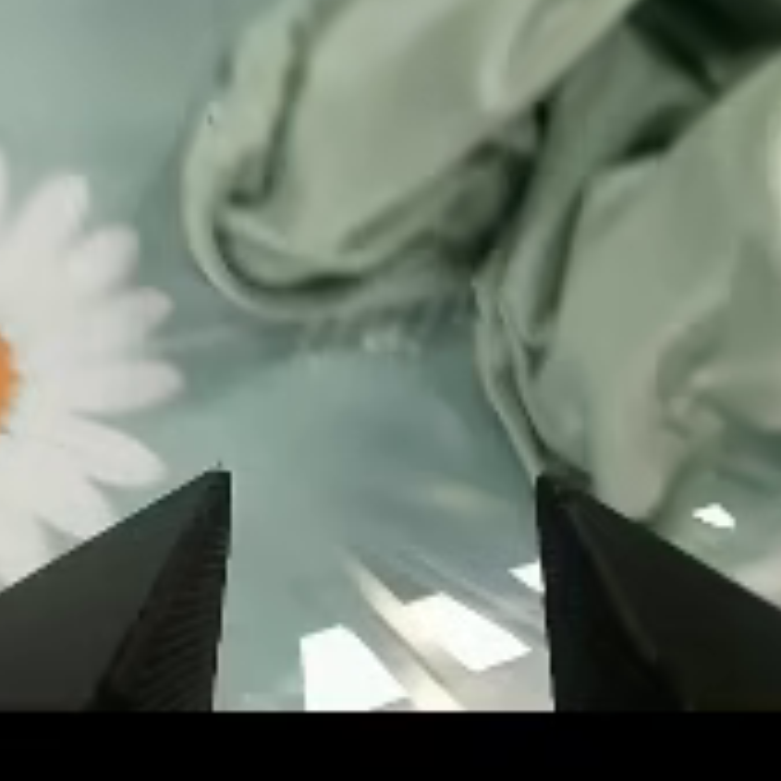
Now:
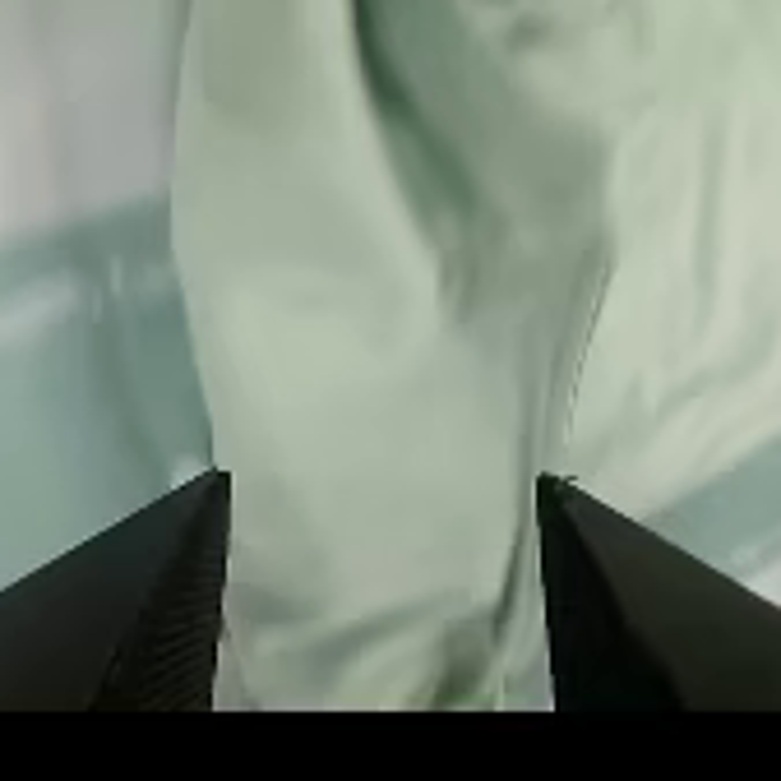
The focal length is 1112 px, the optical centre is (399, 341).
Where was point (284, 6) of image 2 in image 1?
out of view
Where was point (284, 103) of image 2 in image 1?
out of view
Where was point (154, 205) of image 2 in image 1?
out of view
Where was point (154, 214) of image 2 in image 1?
out of view
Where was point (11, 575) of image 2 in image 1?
out of view
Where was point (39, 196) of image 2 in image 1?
out of view
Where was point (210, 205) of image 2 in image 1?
out of view
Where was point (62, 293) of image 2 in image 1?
out of view
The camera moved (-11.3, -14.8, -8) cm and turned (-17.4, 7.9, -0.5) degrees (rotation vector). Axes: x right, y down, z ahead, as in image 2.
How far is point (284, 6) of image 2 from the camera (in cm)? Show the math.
Same point in image 1: out of view, so can't triangulate
Depth by eye ≈ 24.9 cm
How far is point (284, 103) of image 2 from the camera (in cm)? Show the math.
Same point in image 1: out of view, so can't triangulate
Depth by eye ≈ 25.7 cm
